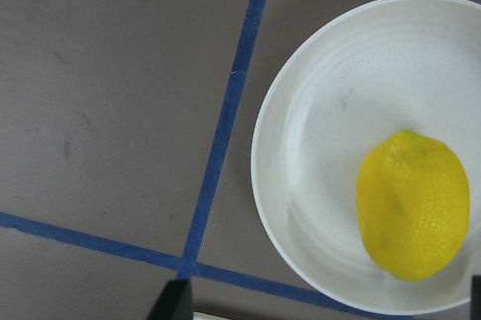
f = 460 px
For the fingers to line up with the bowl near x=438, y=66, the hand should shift 7.9 cm to the right.
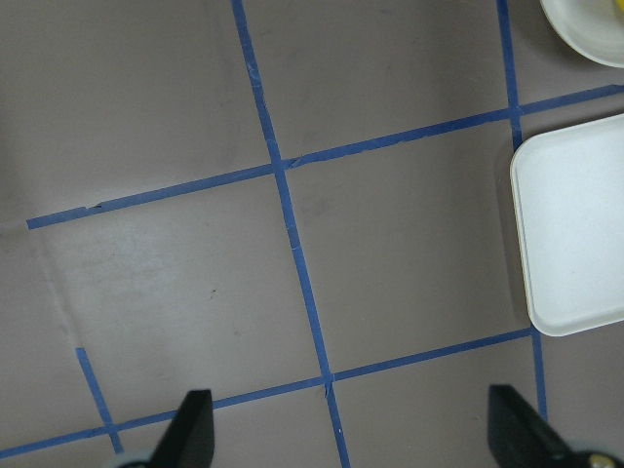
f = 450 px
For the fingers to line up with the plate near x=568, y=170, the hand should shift 24.6 cm to the right.
